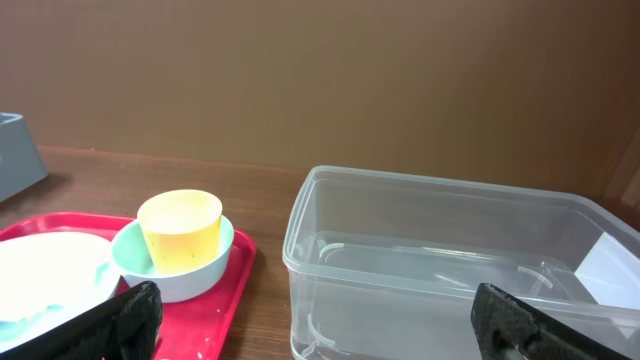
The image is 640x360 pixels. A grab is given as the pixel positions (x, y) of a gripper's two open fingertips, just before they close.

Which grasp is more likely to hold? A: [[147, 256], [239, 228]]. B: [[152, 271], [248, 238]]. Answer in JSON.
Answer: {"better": "A", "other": "slips"}

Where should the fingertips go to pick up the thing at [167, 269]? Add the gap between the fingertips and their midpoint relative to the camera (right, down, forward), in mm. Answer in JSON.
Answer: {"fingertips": [[140, 254], [235, 229]], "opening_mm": 90, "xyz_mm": [-123, 60, 317]}

